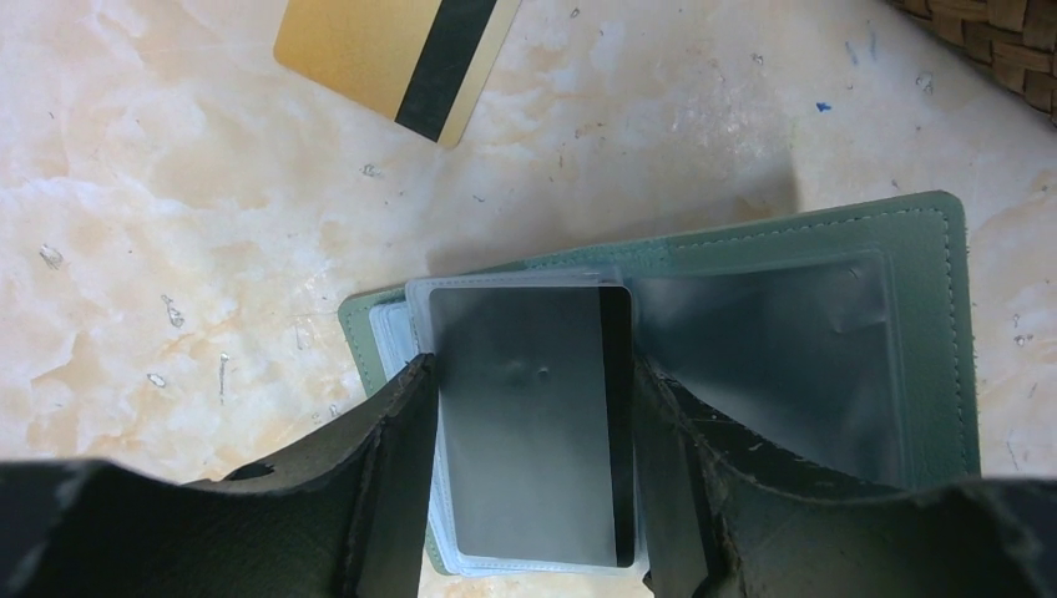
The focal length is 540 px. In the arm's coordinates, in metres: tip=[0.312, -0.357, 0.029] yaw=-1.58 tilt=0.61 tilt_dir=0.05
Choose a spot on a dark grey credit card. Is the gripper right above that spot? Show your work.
Dark grey credit card: pixel (529, 412)
Going straight down, the gripper lands at: (537, 368)
Gap right in the image ≈ -0.003 m
Gap up in the image ≈ -0.013 m
Image right, in the arm's axes = (cos(yaw), sin(yaw)) = (cos(-1.58), sin(-1.58)) = (-0.009, -1.000)
Image up, in the arm's axes = (-sin(yaw), cos(yaw)) = (1.000, -0.009)
Move = gap right × image right + gap up × image up = -0.003 × (-0.009, -1.000) + (-0.013) × (1.000, -0.009) = (-0.013, 0.003) m
Goal = tip + move = (0.312, -0.357) + (-0.013, 0.003) = (0.299, -0.354) m
Distance to move = √((-0.013)² + 0.003²) = 0.013 m
Lined up (within 0.02 m)? 0.013 < 0.02, so yes
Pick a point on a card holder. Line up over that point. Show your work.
Card holder: pixel (929, 238)
Going straight down, the gripper lands at: (537, 368)
Gap right in the image ≈ 0.086 m
Gap up in the image ≈ 0.041 m
Image right, in the arm's axes = (cos(yaw), sin(yaw)) = (cos(-1.58), sin(-1.58)) = (-0.009, -1.000)
Image up, in the arm's axes = (-sin(yaw), cos(yaw)) = (1.000, -0.009)
Move = gap right × image right + gap up × image up = 0.086 × (-0.009, -1.000) + 0.041 × (1.000, -0.009) = (0.040, -0.086) m
Goal = tip + move = (0.312, -0.357) + (0.040, -0.086) = (0.352, -0.443) m
Distance to move = √(0.040² + (-0.086)²) = 0.095 m
Lined up to begin with (within 0.02 m)? 0.095 ≥ 0.02, so no
